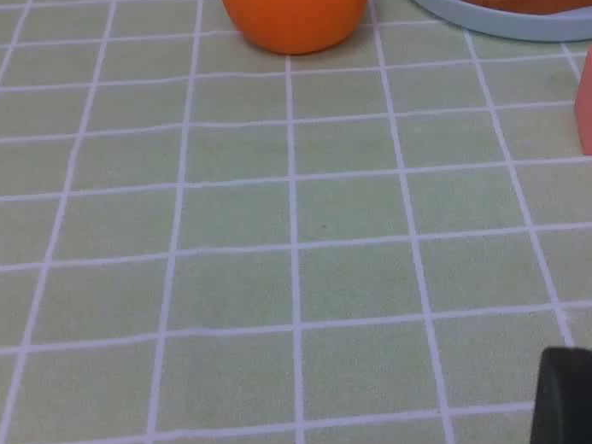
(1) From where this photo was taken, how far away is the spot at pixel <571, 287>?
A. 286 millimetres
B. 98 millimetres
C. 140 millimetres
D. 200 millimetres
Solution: A. 286 millimetres
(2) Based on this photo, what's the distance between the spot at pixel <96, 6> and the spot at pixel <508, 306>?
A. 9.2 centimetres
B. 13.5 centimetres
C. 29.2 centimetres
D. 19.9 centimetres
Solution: C. 29.2 centimetres
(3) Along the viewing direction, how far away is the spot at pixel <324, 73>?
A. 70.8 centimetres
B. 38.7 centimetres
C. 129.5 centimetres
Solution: B. 38.7 centimetres
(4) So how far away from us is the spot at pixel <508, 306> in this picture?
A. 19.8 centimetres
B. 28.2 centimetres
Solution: B. 28.2 centimetres
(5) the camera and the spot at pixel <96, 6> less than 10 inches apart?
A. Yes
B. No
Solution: B. No
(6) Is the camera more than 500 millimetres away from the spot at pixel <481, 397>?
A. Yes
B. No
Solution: B. No
